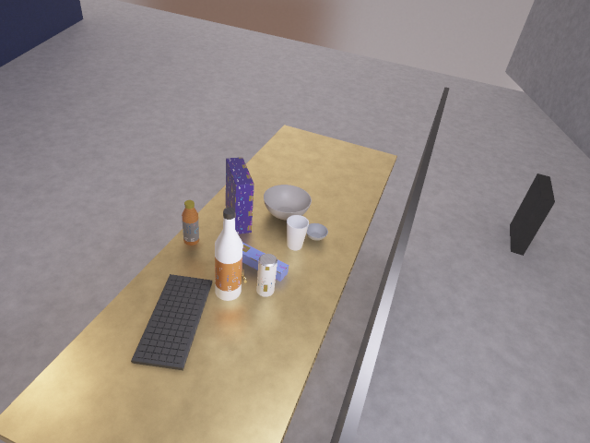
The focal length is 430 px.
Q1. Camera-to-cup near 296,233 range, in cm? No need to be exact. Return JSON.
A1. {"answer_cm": 140}

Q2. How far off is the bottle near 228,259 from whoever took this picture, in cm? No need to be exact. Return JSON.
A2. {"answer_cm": 115}

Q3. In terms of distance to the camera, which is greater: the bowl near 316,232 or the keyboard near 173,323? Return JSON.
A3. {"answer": "bowl"}

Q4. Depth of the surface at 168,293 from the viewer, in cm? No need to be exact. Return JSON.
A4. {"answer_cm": 123}

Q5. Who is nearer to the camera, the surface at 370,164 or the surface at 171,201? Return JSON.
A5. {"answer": "surface at 370,164"}

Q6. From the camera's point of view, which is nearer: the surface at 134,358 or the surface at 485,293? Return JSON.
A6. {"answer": "surface at 134,358"}

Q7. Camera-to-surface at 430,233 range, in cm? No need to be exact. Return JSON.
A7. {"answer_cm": 269}

